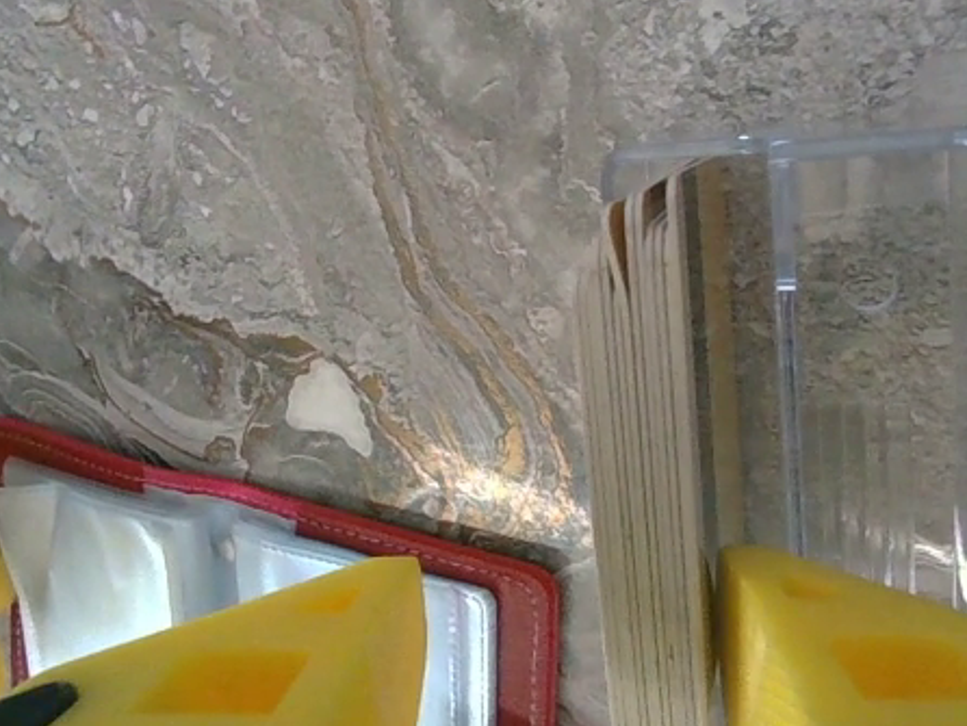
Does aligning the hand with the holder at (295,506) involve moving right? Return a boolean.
False

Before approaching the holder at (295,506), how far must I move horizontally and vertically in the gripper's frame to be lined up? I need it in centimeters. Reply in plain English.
To center the holder at (295,506) on the tool axis, the gripper moves 5.5 centimeters left and 4.7 centimeters down.

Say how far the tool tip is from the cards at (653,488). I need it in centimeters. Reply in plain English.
The gap from the gripper tips to the cards at (653,488) is around 1.5 centimeters.

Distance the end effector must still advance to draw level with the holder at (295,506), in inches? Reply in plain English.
To be level with the holder at (295,506), the gripper must still advance 2.7 inches.

